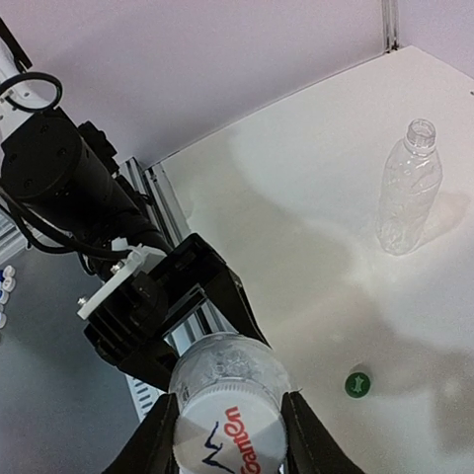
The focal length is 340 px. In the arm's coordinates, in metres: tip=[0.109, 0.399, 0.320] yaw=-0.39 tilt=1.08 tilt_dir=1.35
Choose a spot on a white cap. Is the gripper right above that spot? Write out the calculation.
White cap: at (229, 429)
Going straight down, the gripper lands at: (229, 409)
Gap right in the image ≈ 0.005 m
Gap up in the image ≈ -0.008 m
Image right, in the arm's axes = (cos(yaw), sin(yaw)) = (cos(-0.39), sin(-0.39)) = (0.925, -0.380)
Image up, in the arm's axes = (-sin(yaw), cos(yaw)) = (0.380, 0.925)
Move = gap right * image right + gap up * image up = 0.005 * (0.925, -0.380) + (-0.008) * (0.380, 0.925) = (0.002, -0.009) m
Target = tip + move = (0.109, 0.399) + (0.002, -0.009) = (0.111, 0.390) m
Length of the move = sqrt(0.002^2 + (-0.009)^2) = 0.009 m
Lined up (within 0.02 m)? 0.009 < 0.02, so yes
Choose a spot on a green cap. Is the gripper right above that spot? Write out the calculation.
Green cap: at (358, 382)
Going straight down, the gripper lands at: (229, 409)
Gap right in the image ≈ 0.059 m
Gap up in the image ≈ 0.048 m
Image right, in the arm's axes = (cos(yaw), sin(yaw)) = (cos(-0.39), sin(-0.39)) = (0.925, -0.380)
Image up, in the arm's axes = (-sin(yaw), cos(yaw)) = (0.380, 0.925)
Move = gap right * image right + gap up * image up = 0.059 * (0.925, -0.380) + 0.048 * (0.380, 0.925) = (0.073, 0.022) m
Target = tip + move = (0.109, 0.399) + (0.073, 0.022) = (0.182, 0.421) m
Length of the move = sqrt(0.073^2 + 0.022^2) = 0.076 m
Lined up (within 0.02 m)? 0.076 >= 0.02, so no
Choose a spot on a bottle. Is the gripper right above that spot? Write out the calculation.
Bottle: at (412, 180)
Going straight down, the gripper lands at: (229, 409)
Gap right in the image ≈ 0.144 m
Gap up in the image ≈ 0.202 m
Image right, in the arm's axes = (cos(yaw), sin(yaw)) = (cos(-0.39), sin(-0.39)) = (0.925, -0.380)
Image up, in the arm's axes = (-sin(yaw), cos(yaw)) = (0.380, 0.925)
Move = gap right * image right + gap up * image up = 0.144 * (0.925, -0.380) + 0.202 * (0.380, 0.925) = (0.210, 0.132) m
Target = tip + move = (0.109, 0.399) + (0.210, 0.132) = (0.319, 0.531) m
Length of the move = sqrt(0.210^2 + 0.132^2) = 0.248 m
Lined up (within 0.02 m)? 0.248 >= 0.02, so no
